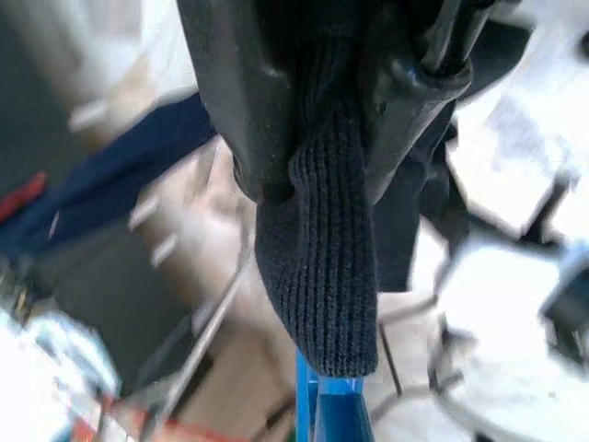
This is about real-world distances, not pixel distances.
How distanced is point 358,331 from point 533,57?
0.905 meters

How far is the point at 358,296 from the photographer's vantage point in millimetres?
57

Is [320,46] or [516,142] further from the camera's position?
[516,142]

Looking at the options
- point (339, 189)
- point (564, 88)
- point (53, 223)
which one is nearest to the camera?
point (339, 189)

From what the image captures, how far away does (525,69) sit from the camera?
29.75 inches

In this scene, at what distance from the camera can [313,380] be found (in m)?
0.137

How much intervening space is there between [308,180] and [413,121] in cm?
2.0

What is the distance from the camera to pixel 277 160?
67 millimetres

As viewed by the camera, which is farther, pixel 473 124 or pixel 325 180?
pixel 473 124

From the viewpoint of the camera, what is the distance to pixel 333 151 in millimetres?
58

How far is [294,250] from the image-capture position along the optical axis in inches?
2.52

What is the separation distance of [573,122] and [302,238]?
0.953m

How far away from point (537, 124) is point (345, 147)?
93.4cm

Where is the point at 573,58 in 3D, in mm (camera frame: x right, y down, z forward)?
(550, -331, 716)

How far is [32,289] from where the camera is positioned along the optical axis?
1.024 metres

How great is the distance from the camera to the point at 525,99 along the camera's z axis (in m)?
0.785

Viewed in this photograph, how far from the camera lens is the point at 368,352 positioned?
0.208 ft

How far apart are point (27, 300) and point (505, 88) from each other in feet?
4.362

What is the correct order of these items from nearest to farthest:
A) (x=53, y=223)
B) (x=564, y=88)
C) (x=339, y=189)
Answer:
1. (x=339, y=189)
2. (x=53, y=223)
3. (x=564, y=88)

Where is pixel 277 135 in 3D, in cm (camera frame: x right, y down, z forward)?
(-0.3, -1.6, 6.3)

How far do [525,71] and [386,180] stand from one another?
88.7cm

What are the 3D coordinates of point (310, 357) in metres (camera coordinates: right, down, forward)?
(0.003, 0.024, 0.067)
